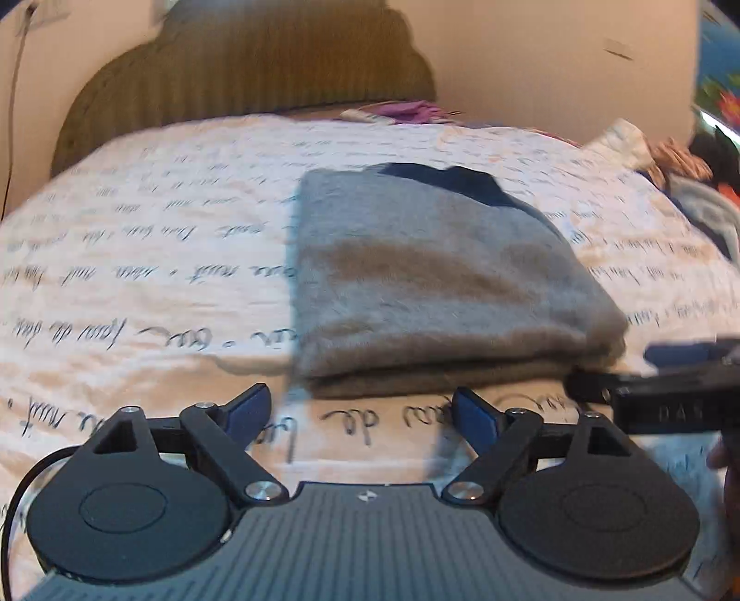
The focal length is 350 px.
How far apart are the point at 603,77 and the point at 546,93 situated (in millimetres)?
415

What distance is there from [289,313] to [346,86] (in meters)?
1.55

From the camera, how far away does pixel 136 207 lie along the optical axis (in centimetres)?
31.4

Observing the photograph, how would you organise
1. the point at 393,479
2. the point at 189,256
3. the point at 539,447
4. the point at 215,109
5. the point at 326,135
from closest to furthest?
the point at 539,447, the point at 393,479, the point at 189,256, the point at 326,135, the point at 215,109

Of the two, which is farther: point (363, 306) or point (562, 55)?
point (562, 55)

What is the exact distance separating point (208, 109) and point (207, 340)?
108.9 centimetres

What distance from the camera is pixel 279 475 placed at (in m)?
0.12

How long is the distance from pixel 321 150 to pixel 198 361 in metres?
0.45

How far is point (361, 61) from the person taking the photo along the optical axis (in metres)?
1.33

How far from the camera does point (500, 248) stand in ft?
0.71

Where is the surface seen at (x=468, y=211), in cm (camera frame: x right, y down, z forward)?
(8.0, -7.8, 25.2)

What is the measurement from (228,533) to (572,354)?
18.2 cm

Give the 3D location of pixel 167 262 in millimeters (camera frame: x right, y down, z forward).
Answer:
(-151, -39, 233)

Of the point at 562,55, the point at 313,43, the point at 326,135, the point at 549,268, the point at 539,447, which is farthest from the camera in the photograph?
the point at 562,55

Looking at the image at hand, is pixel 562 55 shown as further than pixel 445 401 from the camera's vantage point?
Yes

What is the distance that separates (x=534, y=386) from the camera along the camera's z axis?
167mm

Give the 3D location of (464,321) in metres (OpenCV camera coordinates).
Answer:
(0.048, 0.004, 0.163)

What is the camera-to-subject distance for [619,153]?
67.4 cm

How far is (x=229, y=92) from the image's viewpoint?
93.1 cm

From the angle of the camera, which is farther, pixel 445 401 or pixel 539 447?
pixel 445 401

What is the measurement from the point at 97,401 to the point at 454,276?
20.7cm

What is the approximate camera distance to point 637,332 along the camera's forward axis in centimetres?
20.9

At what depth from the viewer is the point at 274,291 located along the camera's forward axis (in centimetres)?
21.5
